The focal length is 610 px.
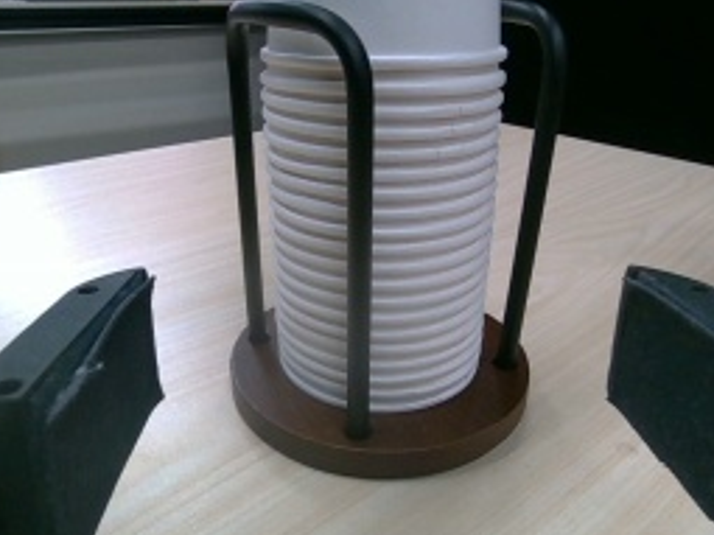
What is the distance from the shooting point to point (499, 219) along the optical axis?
0.39m

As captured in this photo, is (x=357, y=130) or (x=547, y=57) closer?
(x=357, y=130)

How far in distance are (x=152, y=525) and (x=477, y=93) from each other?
0.15m

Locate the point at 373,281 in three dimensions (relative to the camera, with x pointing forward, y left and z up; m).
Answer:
(0.174, -0.005, -0.004)

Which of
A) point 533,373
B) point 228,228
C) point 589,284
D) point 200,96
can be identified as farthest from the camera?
point 200,96

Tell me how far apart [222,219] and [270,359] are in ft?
0.57

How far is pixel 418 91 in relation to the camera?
0.15 meters

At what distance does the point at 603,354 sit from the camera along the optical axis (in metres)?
0.25

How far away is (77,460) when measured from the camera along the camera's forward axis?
0.06 meters

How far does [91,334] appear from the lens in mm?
69

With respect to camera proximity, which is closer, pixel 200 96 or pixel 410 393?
pixel 410 393

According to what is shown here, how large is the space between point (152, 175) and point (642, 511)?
0.39 meters

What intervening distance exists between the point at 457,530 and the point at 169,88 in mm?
1658

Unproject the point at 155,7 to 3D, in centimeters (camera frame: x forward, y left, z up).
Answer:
(150.7, 51.2, 66.1)

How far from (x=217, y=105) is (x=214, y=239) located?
1511mm

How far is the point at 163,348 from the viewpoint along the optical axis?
242mm

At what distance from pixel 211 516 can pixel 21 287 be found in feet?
0.59

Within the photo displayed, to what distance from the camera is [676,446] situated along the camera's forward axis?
0.09 m

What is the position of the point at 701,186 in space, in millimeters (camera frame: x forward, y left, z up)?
(465, -256, 61)

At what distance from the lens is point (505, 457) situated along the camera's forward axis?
19.4cm

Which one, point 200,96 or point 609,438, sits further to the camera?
point 200,96

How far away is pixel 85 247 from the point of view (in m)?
0.33

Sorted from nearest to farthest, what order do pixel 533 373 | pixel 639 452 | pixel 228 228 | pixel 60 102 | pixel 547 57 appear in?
pixel 547 57 < pixel 639 452 < pixel 533 373 < pixel 228 228 < pixel 60 102
